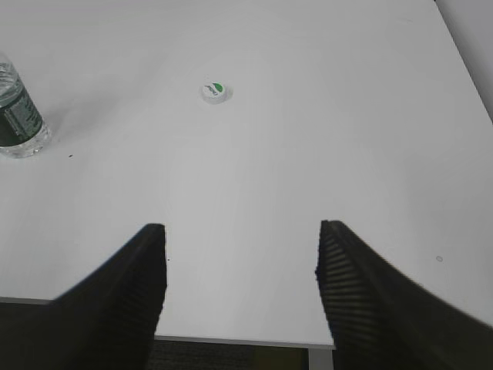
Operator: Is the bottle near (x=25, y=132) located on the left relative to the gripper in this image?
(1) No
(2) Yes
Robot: 2
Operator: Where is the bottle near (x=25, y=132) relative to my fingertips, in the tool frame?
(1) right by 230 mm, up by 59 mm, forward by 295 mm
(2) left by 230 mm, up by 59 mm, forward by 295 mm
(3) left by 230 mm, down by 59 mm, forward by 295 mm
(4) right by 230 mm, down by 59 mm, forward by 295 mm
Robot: 3
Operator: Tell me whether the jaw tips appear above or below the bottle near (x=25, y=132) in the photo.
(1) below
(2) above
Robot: 1
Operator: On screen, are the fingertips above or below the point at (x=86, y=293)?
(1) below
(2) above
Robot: 2
